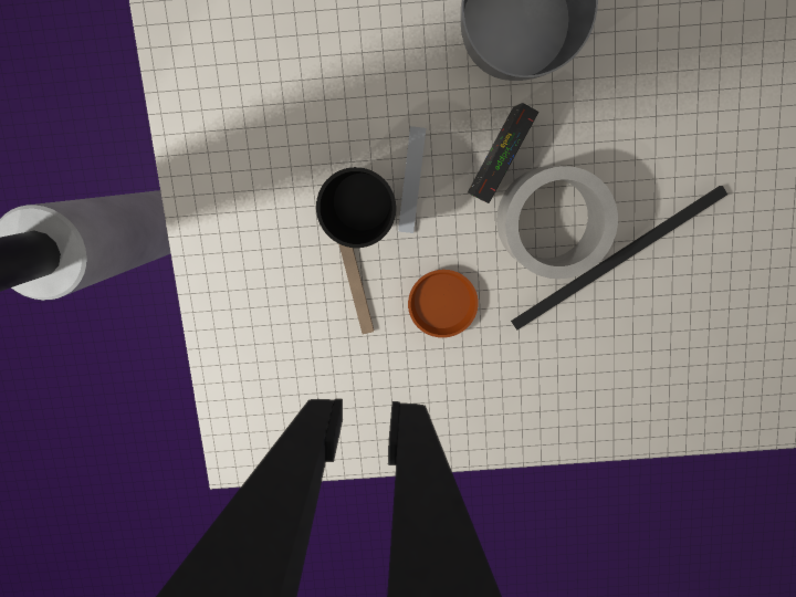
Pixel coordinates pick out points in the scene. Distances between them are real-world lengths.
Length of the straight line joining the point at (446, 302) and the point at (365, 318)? Approx. 8.1 cm.
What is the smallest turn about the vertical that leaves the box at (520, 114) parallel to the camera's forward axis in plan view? Approx. 27°.
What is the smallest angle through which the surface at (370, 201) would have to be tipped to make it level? Approx. 0°.
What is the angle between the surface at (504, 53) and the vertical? Approx. 90°.
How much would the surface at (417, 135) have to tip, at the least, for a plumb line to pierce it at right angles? Approx. 0°.
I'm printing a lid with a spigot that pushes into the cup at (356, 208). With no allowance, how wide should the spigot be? Approx. 5.8 cm.
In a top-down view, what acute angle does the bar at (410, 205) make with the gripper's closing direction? Approx. 86°.
